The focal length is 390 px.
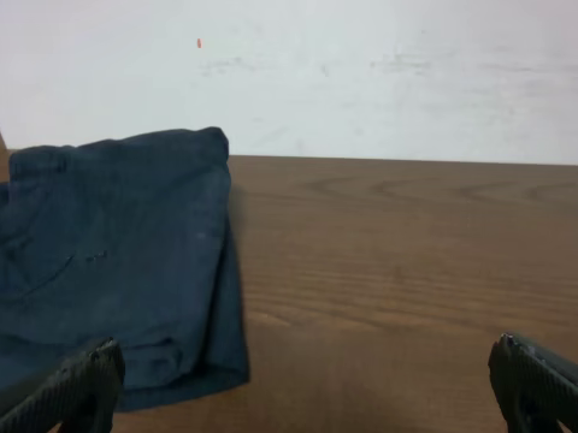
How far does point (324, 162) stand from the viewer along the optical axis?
0.597 meters

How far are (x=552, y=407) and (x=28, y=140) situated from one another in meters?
0.776

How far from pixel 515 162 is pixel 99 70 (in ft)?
2.099

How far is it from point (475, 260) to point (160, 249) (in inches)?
11.69

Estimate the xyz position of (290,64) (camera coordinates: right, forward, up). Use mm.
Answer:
(3, 547, 213)

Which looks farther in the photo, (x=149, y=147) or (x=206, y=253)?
(x=149, y=147)

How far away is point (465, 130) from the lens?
22.08 inches

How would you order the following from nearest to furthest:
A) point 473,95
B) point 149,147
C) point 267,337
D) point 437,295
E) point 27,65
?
point 267,337
point 437,295
point 149,147
point 473,95
point 27,65

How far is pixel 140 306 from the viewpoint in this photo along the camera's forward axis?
0.253 metres

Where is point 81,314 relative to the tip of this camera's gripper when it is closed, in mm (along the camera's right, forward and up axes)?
(-133, 153, -27)

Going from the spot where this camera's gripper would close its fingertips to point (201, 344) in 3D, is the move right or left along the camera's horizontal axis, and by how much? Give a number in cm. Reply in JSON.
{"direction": "left", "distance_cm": 5.8}

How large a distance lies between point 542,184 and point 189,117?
1.711 ft

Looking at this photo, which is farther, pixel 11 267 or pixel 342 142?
pixel 342 142

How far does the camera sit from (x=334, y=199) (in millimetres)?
500

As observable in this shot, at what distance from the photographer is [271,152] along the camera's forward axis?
621 mm

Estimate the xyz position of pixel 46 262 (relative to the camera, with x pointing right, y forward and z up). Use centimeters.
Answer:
(-18.8, 31.2, -3.6)

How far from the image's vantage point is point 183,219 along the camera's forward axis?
12.61 inches

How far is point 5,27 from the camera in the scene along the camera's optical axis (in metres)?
0.569

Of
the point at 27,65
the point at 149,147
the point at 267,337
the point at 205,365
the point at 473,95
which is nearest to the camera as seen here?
the point at 205,365

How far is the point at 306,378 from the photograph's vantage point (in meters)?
0.279

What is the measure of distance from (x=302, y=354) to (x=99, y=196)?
23.5cm

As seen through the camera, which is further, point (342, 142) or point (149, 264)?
point (342, 142)

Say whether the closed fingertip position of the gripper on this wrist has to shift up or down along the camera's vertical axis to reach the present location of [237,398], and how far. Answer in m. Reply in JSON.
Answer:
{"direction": "down", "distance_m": 0.090}

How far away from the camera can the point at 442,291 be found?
0.349 meters

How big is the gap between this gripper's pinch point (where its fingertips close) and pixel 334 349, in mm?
218

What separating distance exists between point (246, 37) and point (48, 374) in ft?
1.764

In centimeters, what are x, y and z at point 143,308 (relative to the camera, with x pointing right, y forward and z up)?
(-9.2, 25.3, -5.9)
